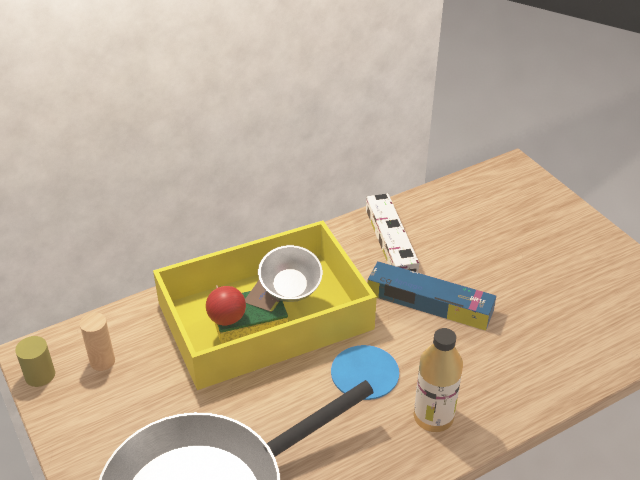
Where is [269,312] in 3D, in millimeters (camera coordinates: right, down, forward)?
(-80, 115, 1394)

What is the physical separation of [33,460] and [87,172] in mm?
786

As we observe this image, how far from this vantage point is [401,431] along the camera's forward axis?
4.180 ft

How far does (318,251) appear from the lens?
153.9 centimetres

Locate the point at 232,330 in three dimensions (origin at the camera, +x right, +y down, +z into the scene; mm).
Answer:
(-136, 141, 1375)

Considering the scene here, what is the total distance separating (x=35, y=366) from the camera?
1.304 m

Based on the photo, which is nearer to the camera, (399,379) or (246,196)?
(399,379)

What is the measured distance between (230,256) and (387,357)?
309 millimetres

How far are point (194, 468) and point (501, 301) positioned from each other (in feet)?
1.893

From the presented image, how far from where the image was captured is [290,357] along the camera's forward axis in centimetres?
137.5

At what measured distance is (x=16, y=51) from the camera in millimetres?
1444

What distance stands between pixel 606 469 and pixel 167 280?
1.347 meters

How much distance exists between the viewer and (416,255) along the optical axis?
155.2 cm

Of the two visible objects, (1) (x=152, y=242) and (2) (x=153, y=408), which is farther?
(1) (x=152, y=242)

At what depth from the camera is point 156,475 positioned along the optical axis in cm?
121.4

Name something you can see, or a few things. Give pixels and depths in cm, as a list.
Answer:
- bowl (290, 273): 142.9 cm

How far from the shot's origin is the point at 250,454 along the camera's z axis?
1.222 m
